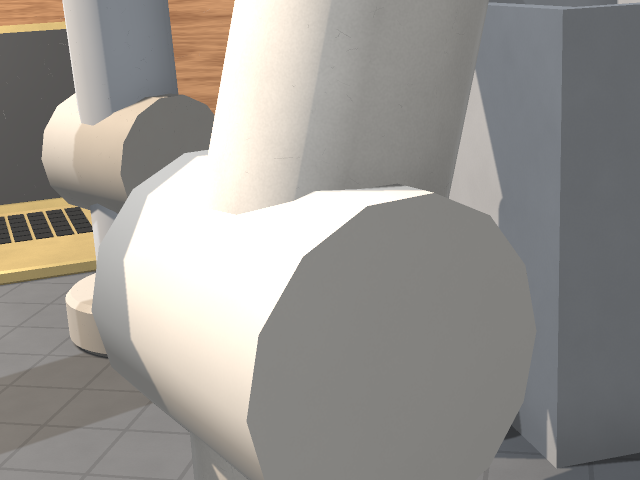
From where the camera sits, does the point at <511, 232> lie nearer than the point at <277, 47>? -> No
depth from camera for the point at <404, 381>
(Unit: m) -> 0.277 meters
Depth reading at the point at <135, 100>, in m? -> 0.629 meters
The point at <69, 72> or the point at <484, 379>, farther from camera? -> The point at <69, 72>
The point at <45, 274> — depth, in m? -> 0.836 meters
